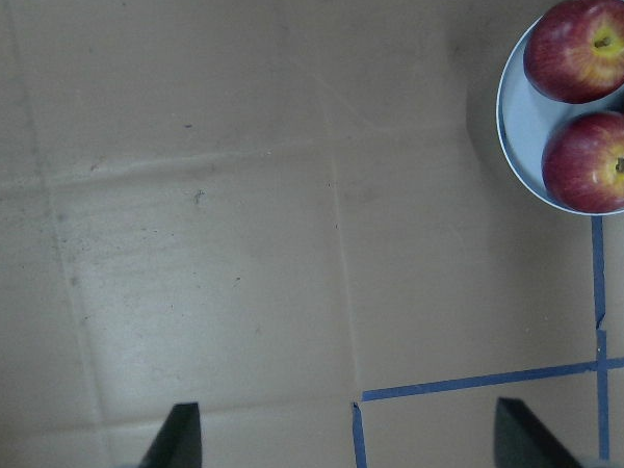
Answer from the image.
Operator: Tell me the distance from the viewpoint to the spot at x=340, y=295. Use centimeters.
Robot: 44.3 centimeters
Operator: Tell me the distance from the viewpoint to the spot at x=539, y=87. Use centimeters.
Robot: 38.4 centimeters
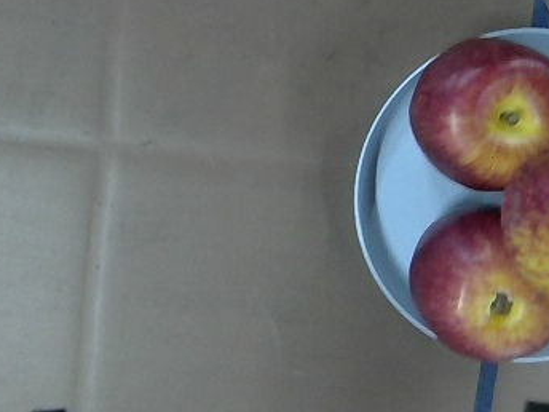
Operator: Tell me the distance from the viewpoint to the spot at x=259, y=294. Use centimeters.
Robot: 44.0 centimeters
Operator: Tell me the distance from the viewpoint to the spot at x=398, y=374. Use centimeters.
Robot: 44.8 centimeters
